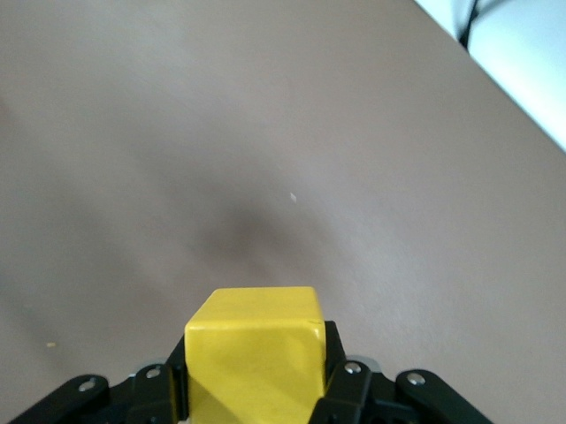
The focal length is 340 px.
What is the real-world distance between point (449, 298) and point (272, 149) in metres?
0.213

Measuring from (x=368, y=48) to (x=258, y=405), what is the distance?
1.052 feet

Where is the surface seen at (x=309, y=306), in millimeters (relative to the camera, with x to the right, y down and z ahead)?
(10, 37, 137)

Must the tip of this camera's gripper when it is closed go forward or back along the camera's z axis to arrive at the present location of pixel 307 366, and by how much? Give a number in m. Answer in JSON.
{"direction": "back", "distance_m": 0.045}

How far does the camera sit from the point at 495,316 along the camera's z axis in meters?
0.305

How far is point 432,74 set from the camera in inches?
12.69

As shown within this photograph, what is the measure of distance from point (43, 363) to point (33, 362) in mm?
11

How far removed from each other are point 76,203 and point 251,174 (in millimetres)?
176

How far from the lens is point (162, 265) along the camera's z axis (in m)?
0.326

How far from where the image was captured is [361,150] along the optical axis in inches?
12.68

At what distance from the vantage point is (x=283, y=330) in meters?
0.120

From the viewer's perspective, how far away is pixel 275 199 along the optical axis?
0.324m

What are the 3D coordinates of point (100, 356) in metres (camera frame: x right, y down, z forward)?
(-0.176, 0.137, 0.324)

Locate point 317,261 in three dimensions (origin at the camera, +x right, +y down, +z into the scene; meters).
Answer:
(0.030, 0.044, 0.318)

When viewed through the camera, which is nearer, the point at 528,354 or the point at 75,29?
the point at 528,354

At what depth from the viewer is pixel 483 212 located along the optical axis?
0.312m

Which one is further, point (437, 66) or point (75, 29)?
point (75, 29)

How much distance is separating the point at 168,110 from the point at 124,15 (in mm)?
112

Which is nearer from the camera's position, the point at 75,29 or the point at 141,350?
the point at 141,350

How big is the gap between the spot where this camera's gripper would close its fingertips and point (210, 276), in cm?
17.0

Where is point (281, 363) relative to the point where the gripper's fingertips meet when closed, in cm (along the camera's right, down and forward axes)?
(1.0, -0.7, -4.4)

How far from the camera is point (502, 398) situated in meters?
0.300

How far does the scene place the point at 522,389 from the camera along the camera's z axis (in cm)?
29.9

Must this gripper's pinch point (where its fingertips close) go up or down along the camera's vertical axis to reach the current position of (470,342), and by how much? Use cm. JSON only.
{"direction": "down", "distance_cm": 5.6}

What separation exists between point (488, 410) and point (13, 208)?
488 millimetres
